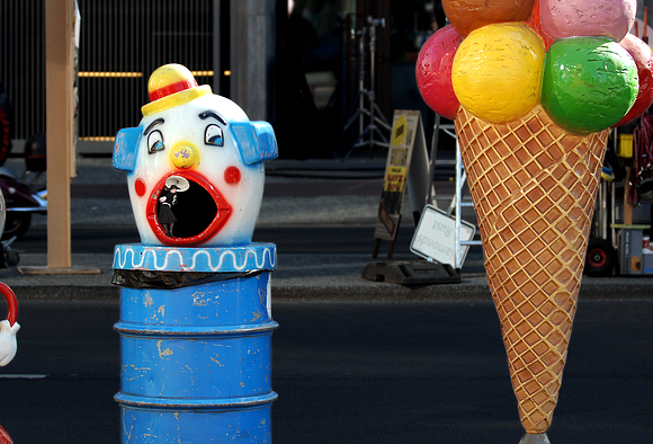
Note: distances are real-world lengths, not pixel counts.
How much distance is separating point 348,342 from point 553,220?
4.17 m

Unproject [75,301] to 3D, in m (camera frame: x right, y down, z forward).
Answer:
(-2.19, 0.69, 10.84)

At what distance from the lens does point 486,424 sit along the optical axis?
22.4 feet

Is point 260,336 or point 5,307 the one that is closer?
point 260,336

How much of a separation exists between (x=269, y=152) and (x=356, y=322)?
4934 millimetres

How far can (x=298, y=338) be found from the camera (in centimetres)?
925

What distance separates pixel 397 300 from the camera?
11.0 metres

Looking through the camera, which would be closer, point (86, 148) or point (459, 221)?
point (459, 221)

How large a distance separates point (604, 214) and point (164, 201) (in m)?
7.84

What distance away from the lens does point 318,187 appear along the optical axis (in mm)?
19949

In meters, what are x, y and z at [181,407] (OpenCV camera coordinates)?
(-0.58, 0.74, 5.01)

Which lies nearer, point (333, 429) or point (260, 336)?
point (260, 336)

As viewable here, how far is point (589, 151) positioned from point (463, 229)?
21.3 feet

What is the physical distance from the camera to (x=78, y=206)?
58.5ft

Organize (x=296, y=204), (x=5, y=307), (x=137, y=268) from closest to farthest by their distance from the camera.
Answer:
(x=137, y=268)
(x=5, y=307)
(x=296, y=204)

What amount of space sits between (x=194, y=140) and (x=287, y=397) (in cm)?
280

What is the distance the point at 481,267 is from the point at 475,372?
4.72 m

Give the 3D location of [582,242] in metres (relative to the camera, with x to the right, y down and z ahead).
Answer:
(1.08, 0.09, 5.27)

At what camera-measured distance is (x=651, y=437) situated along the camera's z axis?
652 centimetres

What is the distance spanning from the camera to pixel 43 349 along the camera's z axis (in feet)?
28.8

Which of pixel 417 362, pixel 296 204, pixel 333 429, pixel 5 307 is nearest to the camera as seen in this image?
pixel 333 429

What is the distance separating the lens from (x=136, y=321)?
510 cm

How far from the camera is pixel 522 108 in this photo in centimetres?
506
